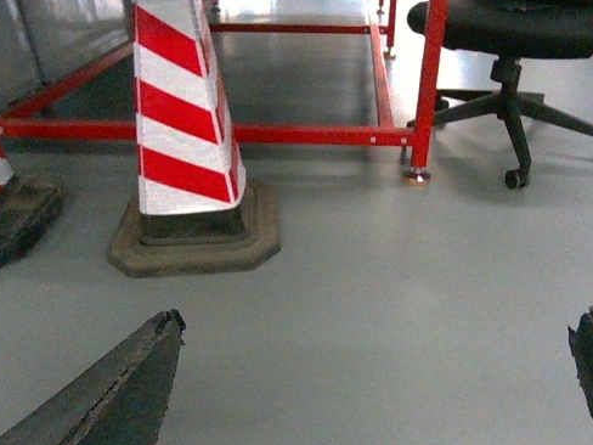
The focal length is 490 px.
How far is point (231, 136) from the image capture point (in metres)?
1.075

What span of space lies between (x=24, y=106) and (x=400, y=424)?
4.595ft

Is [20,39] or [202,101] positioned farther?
[20,39]

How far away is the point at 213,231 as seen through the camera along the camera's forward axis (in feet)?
3.483

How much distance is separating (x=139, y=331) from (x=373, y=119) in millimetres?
1707

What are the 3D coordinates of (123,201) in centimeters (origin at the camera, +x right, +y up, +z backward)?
(-44.8, 5.6, -129.3)

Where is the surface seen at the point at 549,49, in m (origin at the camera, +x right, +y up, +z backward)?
(0.580, 0.398, -1.065)

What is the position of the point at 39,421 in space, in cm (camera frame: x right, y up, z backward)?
(-3.8, -2.9, -7.4)

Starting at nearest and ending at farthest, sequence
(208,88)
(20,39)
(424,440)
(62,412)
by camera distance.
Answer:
(62,412)
(424,440)
(208,88)
(20,39)

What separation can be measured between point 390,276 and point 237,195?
1.202 feet

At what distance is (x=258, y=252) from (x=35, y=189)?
0.592m

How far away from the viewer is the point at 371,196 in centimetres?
127.0

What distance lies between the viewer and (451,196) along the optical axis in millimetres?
1258

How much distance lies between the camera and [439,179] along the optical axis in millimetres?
1340

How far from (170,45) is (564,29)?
2.785 feet

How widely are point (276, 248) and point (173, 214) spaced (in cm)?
22.9

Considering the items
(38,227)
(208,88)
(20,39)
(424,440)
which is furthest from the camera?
(20,39)

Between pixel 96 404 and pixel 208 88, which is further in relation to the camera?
pixel 208 88

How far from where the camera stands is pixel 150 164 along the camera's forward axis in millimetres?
987

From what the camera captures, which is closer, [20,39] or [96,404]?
[96,404]

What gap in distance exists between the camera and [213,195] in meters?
1.023

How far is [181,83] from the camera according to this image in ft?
3.028

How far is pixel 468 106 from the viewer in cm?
144.6
